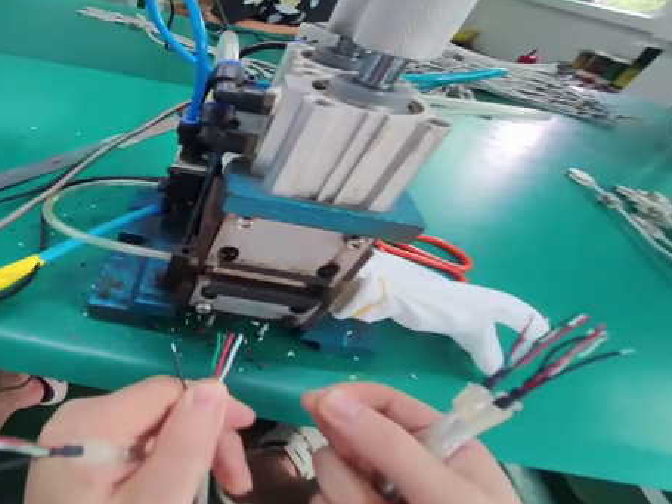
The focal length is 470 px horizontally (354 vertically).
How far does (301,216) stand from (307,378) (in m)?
0.167

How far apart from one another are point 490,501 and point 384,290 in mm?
110

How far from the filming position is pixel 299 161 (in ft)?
0.567

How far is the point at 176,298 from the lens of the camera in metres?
0.262

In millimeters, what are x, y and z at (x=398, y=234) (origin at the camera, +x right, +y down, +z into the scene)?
(22, -10, 202)

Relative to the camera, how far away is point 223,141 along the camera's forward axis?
18.1 cm

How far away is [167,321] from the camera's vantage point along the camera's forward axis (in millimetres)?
283

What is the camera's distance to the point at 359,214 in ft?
0.636

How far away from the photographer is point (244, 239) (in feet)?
0.723

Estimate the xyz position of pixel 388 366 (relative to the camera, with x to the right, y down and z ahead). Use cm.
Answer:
(2.6, 9.0, 33.2)

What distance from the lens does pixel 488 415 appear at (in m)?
0.228

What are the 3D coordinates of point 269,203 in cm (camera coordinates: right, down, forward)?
(-2.5, -2.5, 18.2)

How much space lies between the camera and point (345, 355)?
32.5cm

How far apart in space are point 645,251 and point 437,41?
1.761 feet

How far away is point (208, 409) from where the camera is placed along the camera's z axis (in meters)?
0.196
